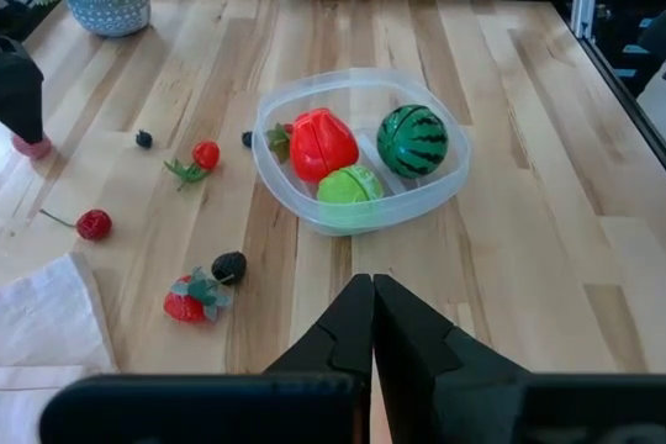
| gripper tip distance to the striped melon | 23 cm |
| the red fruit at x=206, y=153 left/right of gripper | left |
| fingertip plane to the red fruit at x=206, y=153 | 27 cm |
